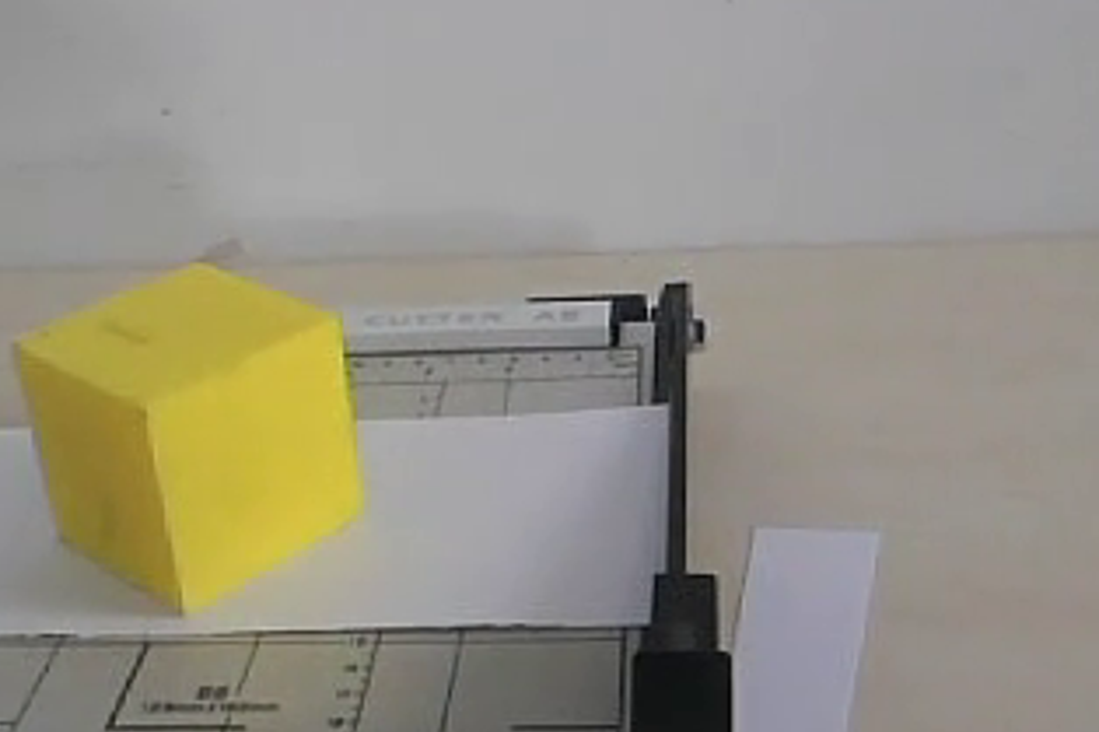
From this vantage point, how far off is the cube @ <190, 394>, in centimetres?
Approx. 40.9 cm.
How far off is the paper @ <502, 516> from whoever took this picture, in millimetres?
Approx. 459 mm.
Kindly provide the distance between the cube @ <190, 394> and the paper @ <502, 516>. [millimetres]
Approx. 95 mm.
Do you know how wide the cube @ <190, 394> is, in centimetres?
Approx. 8.4 cm.
